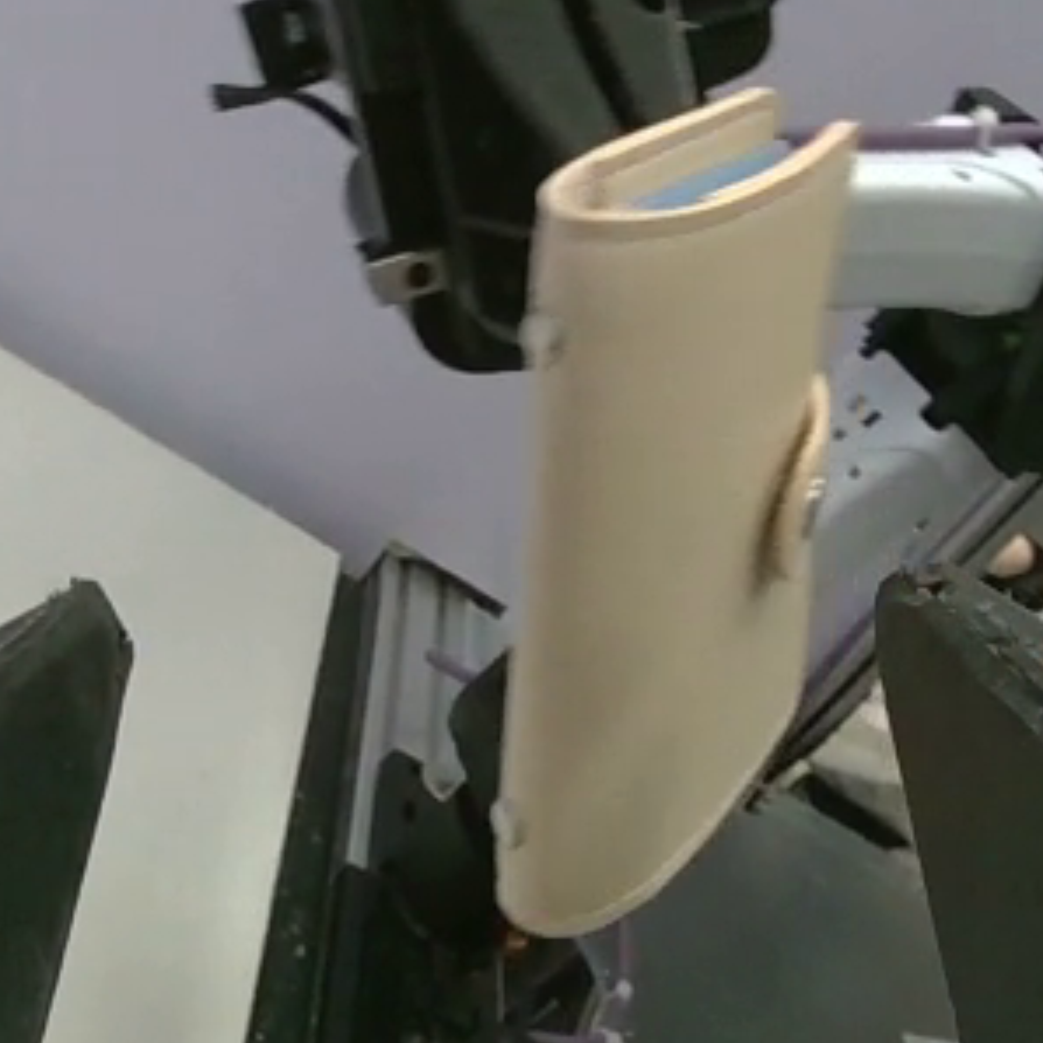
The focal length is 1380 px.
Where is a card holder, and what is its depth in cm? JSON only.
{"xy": [684, 239], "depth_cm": 15.1}
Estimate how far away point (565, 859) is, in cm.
18.3
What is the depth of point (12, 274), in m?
0.813
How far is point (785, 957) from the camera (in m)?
0.824
